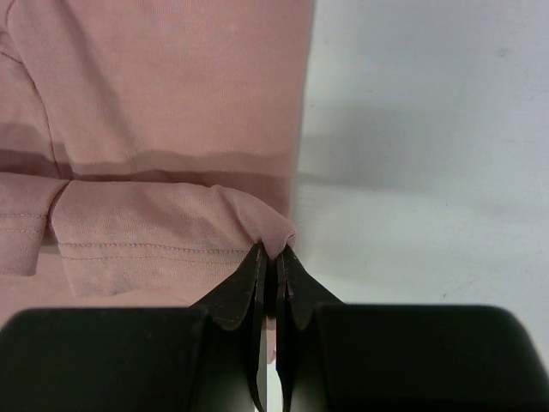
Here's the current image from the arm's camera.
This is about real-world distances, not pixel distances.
### I'd like to know the distance between the spot at (525, 284) and the spot at (205, 69).
8.7 inches

### between the spot at (525, 284) and the spot at (205, 69) which is further from camera
the spot at (525, 284)

### Are the camera and the spot at (399, 281) separated by more than 3 inches?
yes

### closer one? the spot at (358, 293) / the spot at (16, 97)
the spot at (16, 97)

### Distance from the spot at (399, 281) to the spot at (358, 293)?
1.0 inches

### How far back from the lens is the spot at (326, 32)?
5.8 inches

### What's the straight distance from the spot at (16, 97) over to the spot at (83, 112)?
1.3 inches

